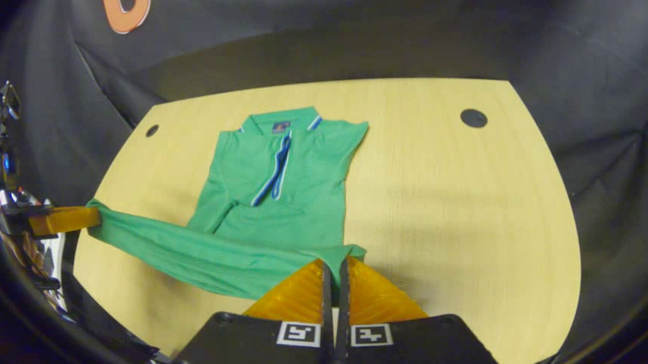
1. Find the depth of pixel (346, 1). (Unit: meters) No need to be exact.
0.30
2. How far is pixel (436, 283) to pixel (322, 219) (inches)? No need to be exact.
7
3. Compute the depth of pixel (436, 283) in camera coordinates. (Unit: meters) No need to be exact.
0.26
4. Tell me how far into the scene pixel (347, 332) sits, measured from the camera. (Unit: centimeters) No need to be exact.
7
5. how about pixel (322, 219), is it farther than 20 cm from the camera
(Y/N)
Y
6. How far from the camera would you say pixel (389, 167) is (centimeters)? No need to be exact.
37
